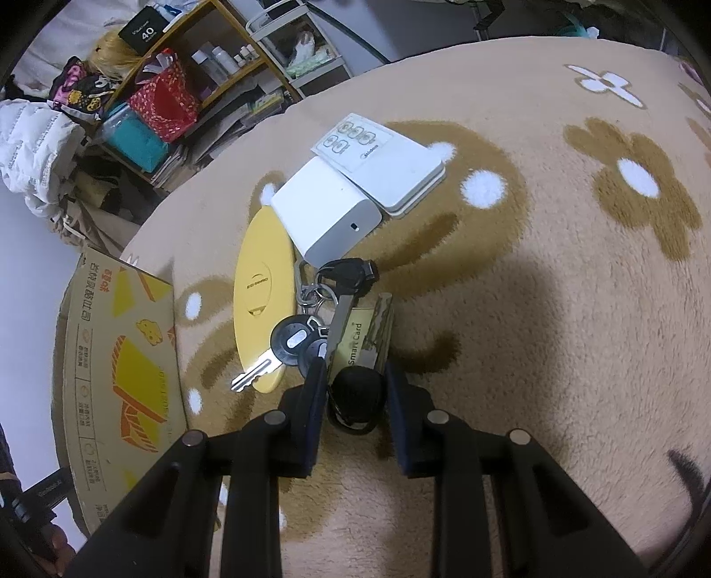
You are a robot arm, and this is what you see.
Operator: Give me the depth of the flat white box @ (387,165).
Robot: About 0.159 m
Operator: The white adapter block @ (329,214): more than 0.1 m from the lens or not? True or false?
Robot: True
Operator: Work out how far the yellow oval case @ (261,302) is from the point at (495,452).
Robot: About 0.159 m
Operator: Work out how far the white adapter block @ (329,214) is from the point at (222,360).
Robot: About 0.129 m
Operator: what is distance between the point at (152,254) and the flat white box @ (387,165)
Robot: About 0.351 m
Operator: Please determine whether the point at (152,254) is closer to the camera than the yellow oval case @ (261,302). True or false?
Robot: False
